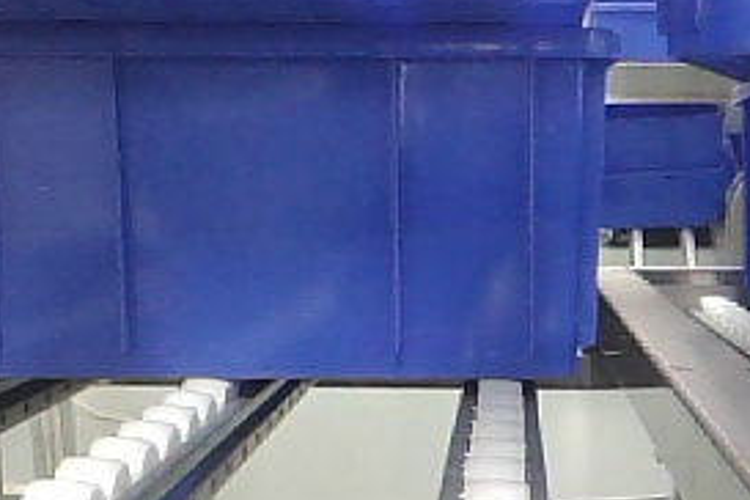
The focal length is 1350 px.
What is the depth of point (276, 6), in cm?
57.6
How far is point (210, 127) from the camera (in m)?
0.64
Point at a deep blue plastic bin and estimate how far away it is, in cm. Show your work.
Location: (248, 204)
Edges: (249, 377), (251, 28)
Size in the image = √((251 − 249)² + (377 − 28)²) = 349 px
Actual size ≈ 16.2 cm
Distance = focal length × actual size ÷ size in the image = 1350 × 16.2 ÷ 349 = 62.7 cm
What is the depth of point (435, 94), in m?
0.63
